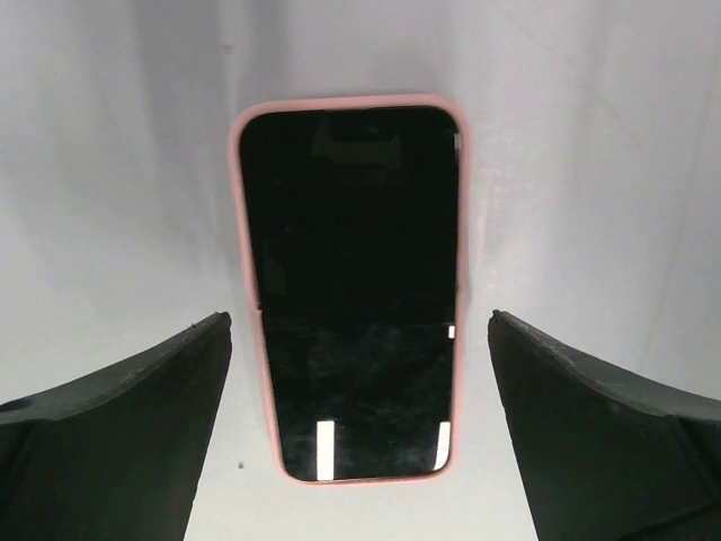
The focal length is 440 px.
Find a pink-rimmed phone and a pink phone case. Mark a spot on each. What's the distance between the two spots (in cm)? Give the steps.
Pink-rimmed phone: pixel (352, 185), depth ≈ 14.0 cm
Pink phone case: pixel (429, 100), depth ≈ 14.0 cm
Gap in the image plane ≈ 3.7 cm
Depth gap = 14.0 - 14.0 = 0.0 cm
Distance = sqrt(gap in the image plane^2 + depth gap^2) = sqrt(3.7^2 + 0.0^2) = 3.7 cm
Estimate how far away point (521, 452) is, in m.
0.120
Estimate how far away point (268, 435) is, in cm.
18.4
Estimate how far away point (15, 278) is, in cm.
15.7
